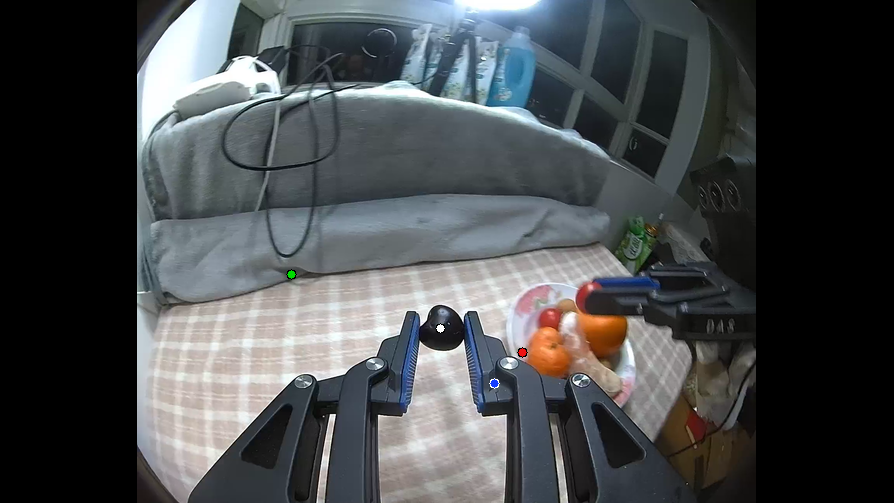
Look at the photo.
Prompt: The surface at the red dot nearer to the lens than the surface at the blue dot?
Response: No

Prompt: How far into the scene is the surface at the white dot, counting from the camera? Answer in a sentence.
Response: The distance between the camera and the surface at the white dot comes out to 4.5 inches.

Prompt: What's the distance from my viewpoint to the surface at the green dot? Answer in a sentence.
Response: The camera is separated from the surface at the green dot by 9.3 inches.

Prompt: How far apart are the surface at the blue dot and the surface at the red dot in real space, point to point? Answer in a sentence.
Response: As the crow flies, the surface at the blue dot to the surface at the red dot is 5.8 inches.

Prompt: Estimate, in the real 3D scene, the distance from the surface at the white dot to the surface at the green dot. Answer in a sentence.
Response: The surface at the white dot and the surface at the green dot are 8.4 inches apart.

